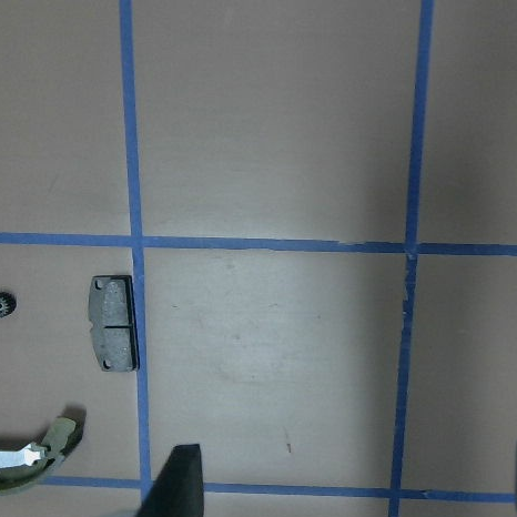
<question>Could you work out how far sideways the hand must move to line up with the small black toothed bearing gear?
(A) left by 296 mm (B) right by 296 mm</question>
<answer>(A)</answer>
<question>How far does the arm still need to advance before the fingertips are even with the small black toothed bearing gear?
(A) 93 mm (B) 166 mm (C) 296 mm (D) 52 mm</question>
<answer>(C)</answer>
